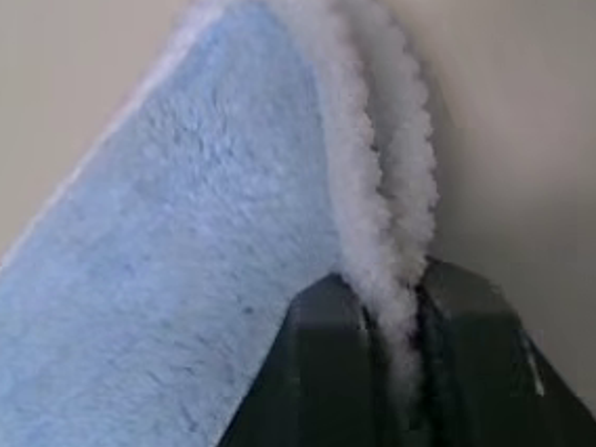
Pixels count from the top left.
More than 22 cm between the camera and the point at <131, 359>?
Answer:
No
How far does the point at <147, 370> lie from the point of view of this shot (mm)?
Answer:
123 mm
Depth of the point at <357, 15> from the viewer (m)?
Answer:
0.104 m
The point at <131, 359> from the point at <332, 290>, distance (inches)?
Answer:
2.1 in
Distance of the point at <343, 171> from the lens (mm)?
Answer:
94 mm
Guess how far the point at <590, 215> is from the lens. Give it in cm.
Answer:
8.5 cm
